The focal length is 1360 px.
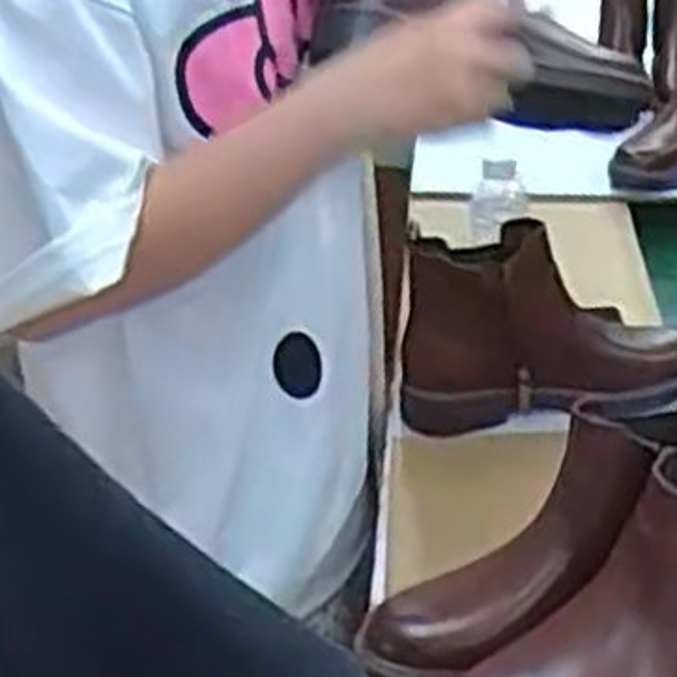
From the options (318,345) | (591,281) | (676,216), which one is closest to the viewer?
(318,345)

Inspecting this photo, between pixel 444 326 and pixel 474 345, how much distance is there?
28 mm

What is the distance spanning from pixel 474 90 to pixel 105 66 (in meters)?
0.224

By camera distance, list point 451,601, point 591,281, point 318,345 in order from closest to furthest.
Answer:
point 451,601
point 318,345
point 591,281

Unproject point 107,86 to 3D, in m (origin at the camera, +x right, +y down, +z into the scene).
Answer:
(-0.139, -0.154, 0.858)

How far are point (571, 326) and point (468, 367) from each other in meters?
0.089

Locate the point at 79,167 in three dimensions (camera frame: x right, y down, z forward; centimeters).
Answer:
(-14.7, -9.9, 81.4)

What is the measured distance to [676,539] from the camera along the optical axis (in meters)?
0.733

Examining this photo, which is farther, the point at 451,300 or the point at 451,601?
the point at 451,300

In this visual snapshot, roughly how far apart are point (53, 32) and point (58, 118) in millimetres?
57

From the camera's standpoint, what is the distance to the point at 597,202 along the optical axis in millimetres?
1477

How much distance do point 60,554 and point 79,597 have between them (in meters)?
0.011

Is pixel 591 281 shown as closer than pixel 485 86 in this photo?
No

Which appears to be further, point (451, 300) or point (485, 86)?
point (451, 300)

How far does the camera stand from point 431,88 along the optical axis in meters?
0.853

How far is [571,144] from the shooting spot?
60.73 inches

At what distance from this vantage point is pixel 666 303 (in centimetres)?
135.9

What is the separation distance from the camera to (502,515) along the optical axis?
103.2 cm

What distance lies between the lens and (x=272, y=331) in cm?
97.1

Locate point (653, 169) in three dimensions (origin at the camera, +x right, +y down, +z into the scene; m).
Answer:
(0.356, -0.192, 1.508)

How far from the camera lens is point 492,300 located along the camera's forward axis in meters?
1.042

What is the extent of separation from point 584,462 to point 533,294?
307mm

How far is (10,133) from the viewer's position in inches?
32.18
